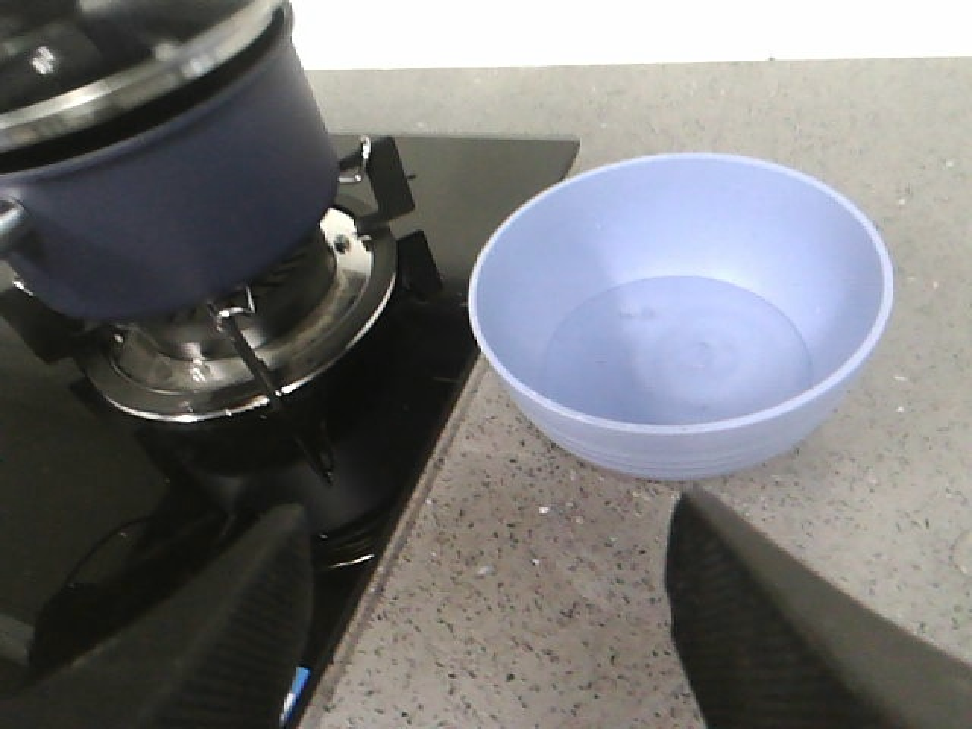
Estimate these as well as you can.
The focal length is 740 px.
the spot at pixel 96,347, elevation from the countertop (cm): 1.6
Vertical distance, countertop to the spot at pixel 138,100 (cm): 15.4
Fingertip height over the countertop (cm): 15.4
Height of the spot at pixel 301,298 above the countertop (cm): 2.6
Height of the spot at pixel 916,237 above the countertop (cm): 0.0
